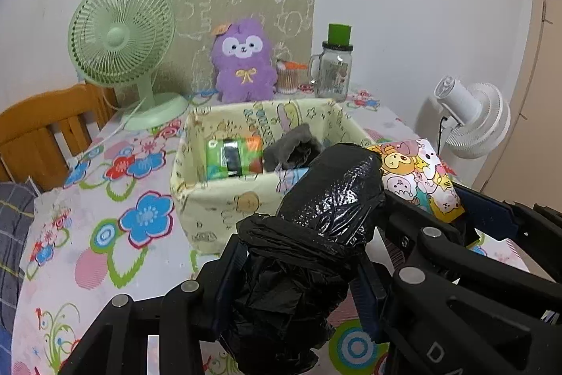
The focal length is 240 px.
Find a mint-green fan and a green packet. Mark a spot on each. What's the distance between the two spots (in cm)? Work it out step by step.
Mint-green fan: pixel (123, 25), depth ≈ 27.1 cm
Green packet: pixel (229, 158), depth ≈ 29.2 cm
Difference in the image plane ≈ 30.3 cm
Depth difference = 29.2 - 27.1 = 2.1 cm
Distance = √(difference in the image plane² + depth difference²) = √(30.3² + 2.1²) = 30.4 cm
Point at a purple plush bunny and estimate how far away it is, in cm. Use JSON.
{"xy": [242, 52], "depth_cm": 47.2}
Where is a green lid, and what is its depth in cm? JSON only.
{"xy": [339, 33], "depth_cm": 46.3}
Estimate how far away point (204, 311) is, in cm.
6.3
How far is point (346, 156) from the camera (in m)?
0.109
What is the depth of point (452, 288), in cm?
4.5
